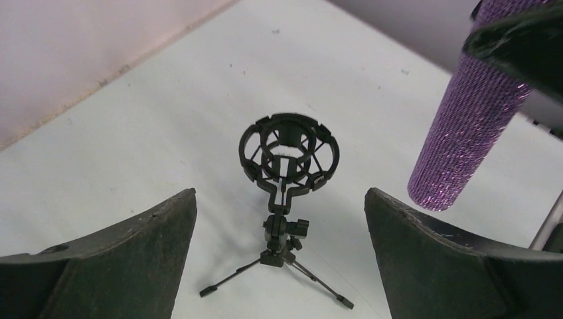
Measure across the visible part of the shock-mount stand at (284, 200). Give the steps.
True span ≈ 15.1 cm
Edges: (279, 267), (291, 114)
Apparent span = √((291 − 279)² + (267 − 114)²) = 153 px
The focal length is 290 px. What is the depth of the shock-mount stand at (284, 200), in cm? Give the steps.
Distance from the camera = focal length × true span / apparent span = 290 × 15.1 / 153 = 28.6 cm
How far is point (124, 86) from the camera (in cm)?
53.8
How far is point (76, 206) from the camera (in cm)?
43.4
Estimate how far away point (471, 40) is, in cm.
13.4
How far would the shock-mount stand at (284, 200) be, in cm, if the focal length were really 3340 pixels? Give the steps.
Distance from the camera = focal length × true span / apparent span = 3340 × 15.1 / 153 = 329.6 cm
